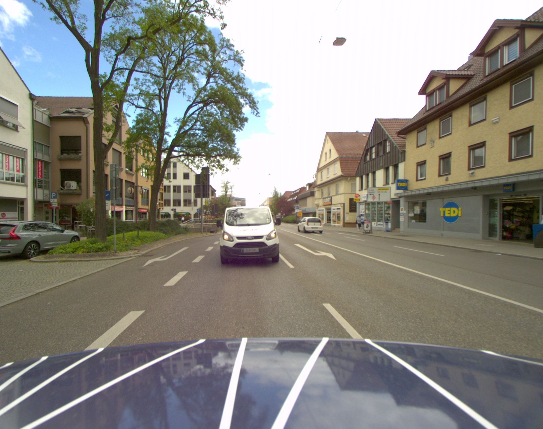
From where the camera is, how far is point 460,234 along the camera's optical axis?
1681cm

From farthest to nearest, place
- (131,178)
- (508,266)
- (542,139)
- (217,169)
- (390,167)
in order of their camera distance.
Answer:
1. (131,178)
2. (390,167)
3. (217,169)
4. (542,139)
5. (508,266)

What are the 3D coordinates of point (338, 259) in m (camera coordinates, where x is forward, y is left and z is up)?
(9.21, -2.38, -1.67)

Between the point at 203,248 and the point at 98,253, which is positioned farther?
the point at 203,248

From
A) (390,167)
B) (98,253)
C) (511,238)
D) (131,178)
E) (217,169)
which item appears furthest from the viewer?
(131,178)

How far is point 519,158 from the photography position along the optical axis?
13.8 m

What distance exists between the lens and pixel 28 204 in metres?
17.4

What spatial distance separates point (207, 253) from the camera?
36.5ft

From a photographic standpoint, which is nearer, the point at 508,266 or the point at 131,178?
the point at 508,266

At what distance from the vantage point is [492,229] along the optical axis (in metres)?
15.4

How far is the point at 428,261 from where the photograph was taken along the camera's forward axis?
29.7ft

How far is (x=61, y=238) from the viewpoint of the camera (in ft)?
36.2

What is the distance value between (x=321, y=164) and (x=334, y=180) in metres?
8.49

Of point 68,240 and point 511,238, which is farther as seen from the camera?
point 511,238

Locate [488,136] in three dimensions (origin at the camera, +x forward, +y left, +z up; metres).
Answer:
(15.19, -12.11, 4.42)

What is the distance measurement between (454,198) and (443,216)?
1.45 meters

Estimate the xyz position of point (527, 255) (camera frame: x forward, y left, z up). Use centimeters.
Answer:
(1061, -988, -163)

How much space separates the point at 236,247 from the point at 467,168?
1656 centimetres

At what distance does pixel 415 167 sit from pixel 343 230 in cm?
924

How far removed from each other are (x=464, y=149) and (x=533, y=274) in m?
12.0

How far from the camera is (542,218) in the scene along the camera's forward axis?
1293cm

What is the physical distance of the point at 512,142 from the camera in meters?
14.0

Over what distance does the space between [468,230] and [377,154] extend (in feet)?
41.0
